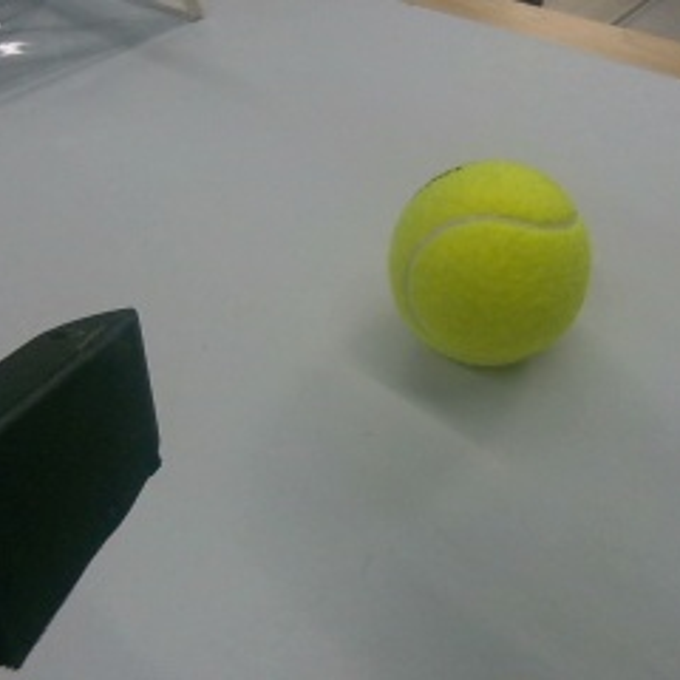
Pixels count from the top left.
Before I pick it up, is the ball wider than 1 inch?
yes

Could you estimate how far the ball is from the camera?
~6.8 inches

